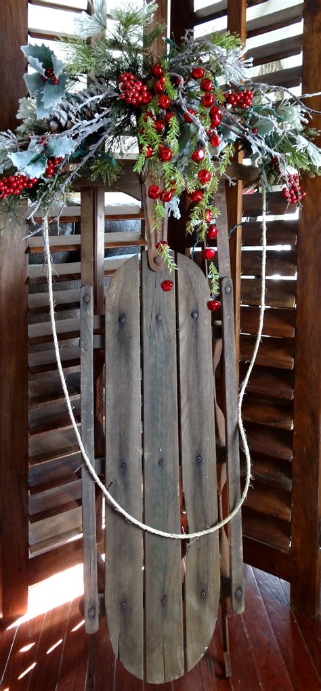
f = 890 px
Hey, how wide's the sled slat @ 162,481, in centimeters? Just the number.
7
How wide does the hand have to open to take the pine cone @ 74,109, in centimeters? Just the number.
6
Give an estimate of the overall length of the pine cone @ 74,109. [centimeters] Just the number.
13
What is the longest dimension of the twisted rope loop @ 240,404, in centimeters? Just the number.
74
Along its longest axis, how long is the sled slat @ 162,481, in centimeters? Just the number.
93
